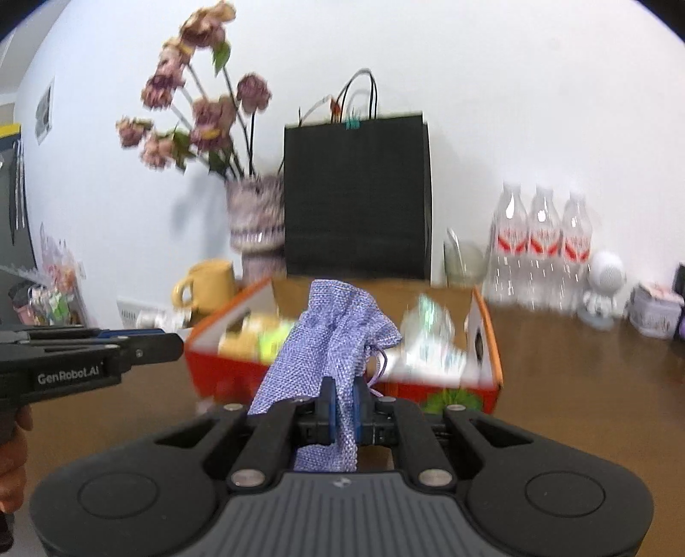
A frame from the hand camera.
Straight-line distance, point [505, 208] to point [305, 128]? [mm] around 371 mm
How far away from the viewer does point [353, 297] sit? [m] around 0.179 m
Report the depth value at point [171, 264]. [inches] around 35.2 in
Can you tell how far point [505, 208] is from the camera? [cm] around 47.7 cm
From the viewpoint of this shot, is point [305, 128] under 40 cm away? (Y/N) N
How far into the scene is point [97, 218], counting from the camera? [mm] around 1000 mm
